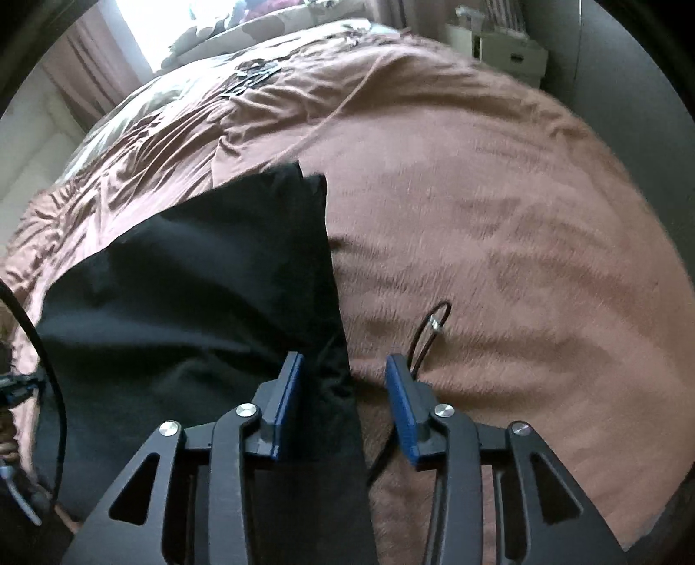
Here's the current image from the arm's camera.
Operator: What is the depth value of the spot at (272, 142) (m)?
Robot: 0.28 meters
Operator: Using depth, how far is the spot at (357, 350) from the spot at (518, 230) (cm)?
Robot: 14 centimeters
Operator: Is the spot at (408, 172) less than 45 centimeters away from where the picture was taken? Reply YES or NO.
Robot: YES
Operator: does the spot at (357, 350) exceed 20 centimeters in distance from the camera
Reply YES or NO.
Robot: NO
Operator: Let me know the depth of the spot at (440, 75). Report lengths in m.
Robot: 0.23 meters
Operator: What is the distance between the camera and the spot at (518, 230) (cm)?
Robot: 16 centimeters
